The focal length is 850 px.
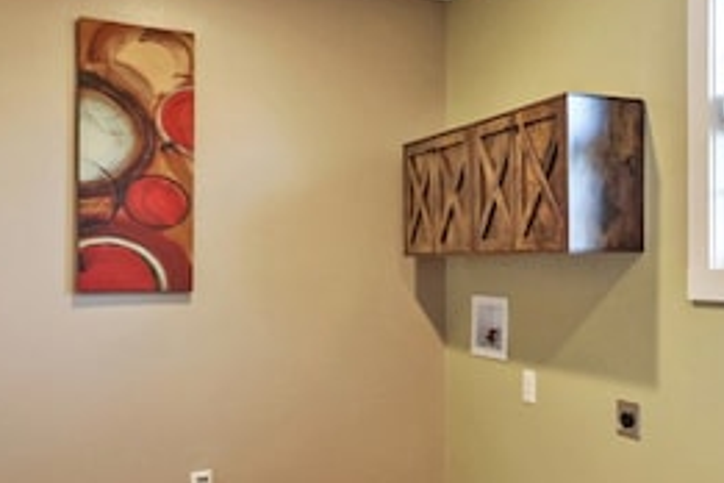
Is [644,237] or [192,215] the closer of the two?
[644,237]

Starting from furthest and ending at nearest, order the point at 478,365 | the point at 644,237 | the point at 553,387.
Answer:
1. the point at 478,365
2. the point at 553,387
3. the point at 644,237

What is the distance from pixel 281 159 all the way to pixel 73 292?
1010 millimetres

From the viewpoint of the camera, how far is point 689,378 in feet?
8.20

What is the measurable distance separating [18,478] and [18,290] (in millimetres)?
720

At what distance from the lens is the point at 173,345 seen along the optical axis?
12.0 ft

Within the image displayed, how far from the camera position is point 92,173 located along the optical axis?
3540 millimetres

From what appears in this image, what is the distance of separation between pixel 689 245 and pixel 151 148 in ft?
7.18

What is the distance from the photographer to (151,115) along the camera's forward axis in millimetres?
3631

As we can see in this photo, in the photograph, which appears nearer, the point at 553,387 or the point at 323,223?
the point at 553,387

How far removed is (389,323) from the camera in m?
4.03

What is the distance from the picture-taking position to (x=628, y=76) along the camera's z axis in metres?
2.82

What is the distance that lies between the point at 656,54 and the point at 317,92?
5.54 feet

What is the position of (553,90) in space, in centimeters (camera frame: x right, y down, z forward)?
(76, -59, 328)

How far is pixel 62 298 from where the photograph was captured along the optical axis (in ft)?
11.6

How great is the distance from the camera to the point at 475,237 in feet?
10.8

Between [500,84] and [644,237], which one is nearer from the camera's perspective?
[644,237]

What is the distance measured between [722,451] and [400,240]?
6.58ft

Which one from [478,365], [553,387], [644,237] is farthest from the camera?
[478,365]

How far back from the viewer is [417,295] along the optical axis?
13.4 feet

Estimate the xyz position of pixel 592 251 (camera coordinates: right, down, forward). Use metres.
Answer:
(0.76, 0.03, 2.68)

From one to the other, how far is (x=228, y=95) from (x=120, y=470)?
5.28 ft

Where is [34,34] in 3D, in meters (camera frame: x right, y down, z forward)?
(-1.22, -0.78, 3.53)
